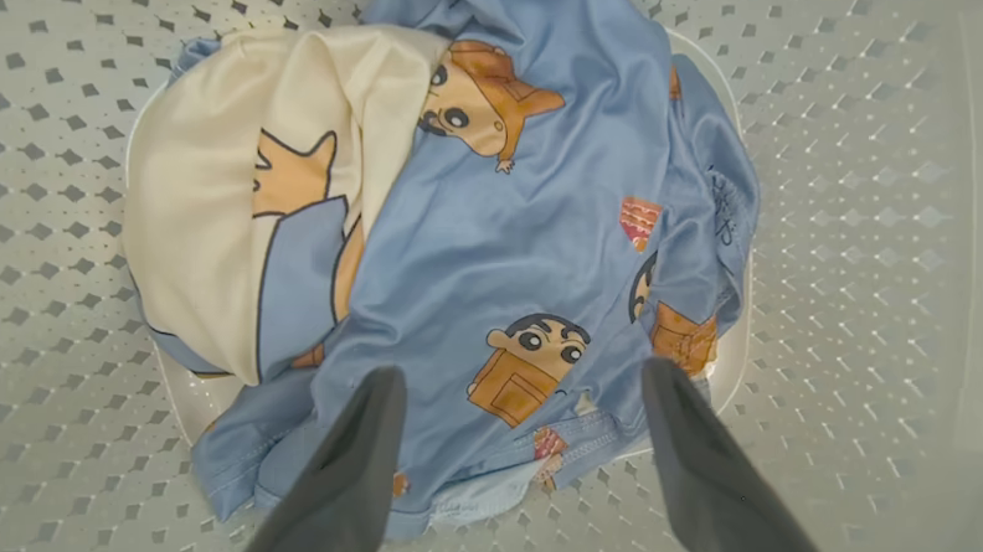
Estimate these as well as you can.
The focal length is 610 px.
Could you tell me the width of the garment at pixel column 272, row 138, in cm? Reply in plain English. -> The physical width of the garment at pixel column 272, row 138 comes out to 8.4 centimetres.
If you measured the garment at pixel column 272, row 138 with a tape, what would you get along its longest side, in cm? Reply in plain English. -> Measured end to end, the garment at pixel column 272, row 138 is approximately 12.3 centimetres.
